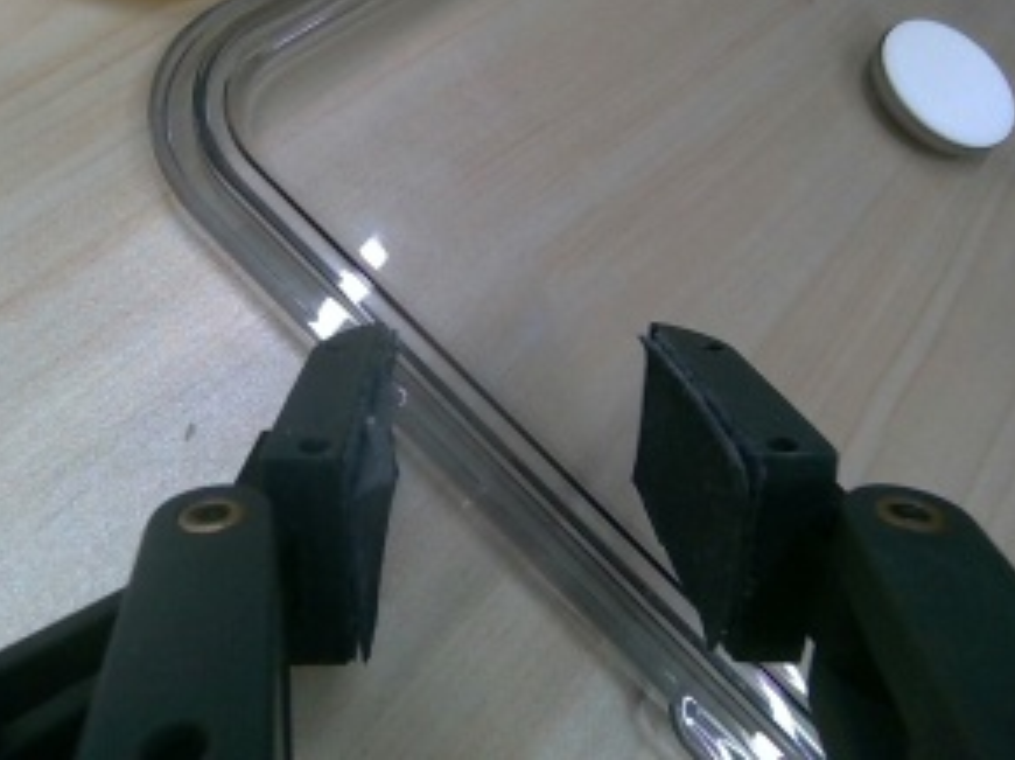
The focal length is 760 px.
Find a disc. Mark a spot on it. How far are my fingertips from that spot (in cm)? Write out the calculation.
Where the fingertips would meet: at (513, 383), depth ≈ 11.2 cm
Disc: at (943, 85), depth ≈ 17.3 cm
Ahead = object depth - fingertip depth = 17.3 - 11.2 = 6.1 cm
Right of the fingertips ≈ 10.5 cm
Down from the fingertips ≈ -6.5 cm
Distance = √(ahead² + right² + down²) = √(6.1² + 10.5² + (-6.5)²) = 13.8 cm
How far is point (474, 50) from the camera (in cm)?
14.7
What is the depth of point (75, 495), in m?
0.098
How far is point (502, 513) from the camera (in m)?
0.112
